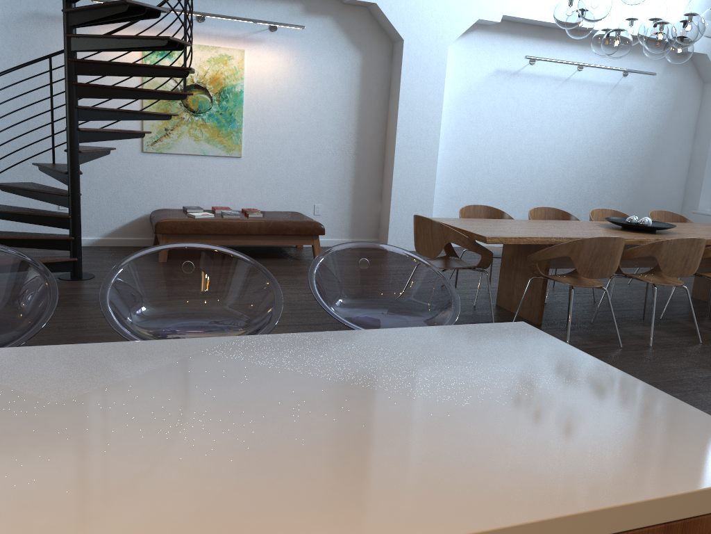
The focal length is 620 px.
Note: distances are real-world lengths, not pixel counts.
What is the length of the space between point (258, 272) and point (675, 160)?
30.7 feet

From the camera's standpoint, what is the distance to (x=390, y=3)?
23.4 feet

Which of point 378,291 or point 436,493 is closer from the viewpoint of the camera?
point 436,493

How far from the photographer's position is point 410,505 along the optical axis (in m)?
0.93

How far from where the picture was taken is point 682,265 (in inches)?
182

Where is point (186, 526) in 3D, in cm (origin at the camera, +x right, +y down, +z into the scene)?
(-23, 35, 84)

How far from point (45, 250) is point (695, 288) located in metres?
6.77

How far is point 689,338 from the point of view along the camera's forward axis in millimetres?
4927

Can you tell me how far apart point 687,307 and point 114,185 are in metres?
6.07

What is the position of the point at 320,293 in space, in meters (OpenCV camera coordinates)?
(-0.12, 0.09, 2.05)

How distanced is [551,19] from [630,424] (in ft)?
25.5

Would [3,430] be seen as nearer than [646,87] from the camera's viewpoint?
Yes

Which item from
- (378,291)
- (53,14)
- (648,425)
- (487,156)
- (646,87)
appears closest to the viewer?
(648,425)

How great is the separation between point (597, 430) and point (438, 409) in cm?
31

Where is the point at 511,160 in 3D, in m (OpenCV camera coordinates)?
(2.16, -1.46, 8.52)

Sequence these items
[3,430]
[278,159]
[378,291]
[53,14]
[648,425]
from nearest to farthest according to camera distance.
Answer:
[3,430] → [648,425] → [378,291] → [53,14] → [278,159]

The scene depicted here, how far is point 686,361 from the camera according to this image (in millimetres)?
4347

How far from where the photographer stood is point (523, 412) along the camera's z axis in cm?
128

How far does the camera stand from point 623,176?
927 centimetres

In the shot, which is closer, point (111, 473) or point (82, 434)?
point (111, 473)

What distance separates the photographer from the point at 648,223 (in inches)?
215

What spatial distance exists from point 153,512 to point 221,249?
125 centimetres

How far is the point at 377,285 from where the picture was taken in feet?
7.49
